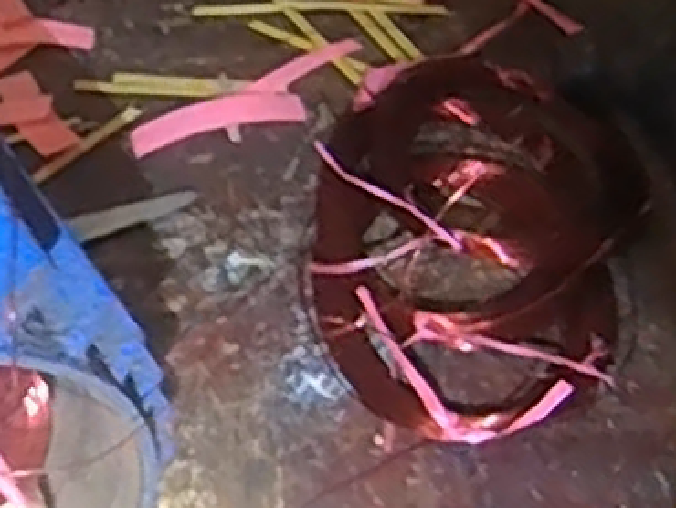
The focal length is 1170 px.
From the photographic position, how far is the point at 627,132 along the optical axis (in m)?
0.440

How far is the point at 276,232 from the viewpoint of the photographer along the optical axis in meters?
0.433

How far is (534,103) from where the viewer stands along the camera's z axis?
17.88 inches

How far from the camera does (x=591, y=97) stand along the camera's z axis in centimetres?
45.2

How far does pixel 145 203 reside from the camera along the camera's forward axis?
0.439m

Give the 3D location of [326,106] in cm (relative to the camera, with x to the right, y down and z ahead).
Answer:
(-0.5, -6.0, 47.8)

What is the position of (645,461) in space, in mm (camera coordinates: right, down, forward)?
(94, 63, 358)

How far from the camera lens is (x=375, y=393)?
375 millimetres

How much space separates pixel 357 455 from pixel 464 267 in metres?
0.086

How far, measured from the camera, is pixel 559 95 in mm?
455

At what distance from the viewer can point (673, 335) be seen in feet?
1.293

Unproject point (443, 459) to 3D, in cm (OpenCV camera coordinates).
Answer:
(3.2, 6.3, 36.0)

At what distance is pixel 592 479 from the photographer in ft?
1.161

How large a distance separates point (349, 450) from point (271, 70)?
0.621ft
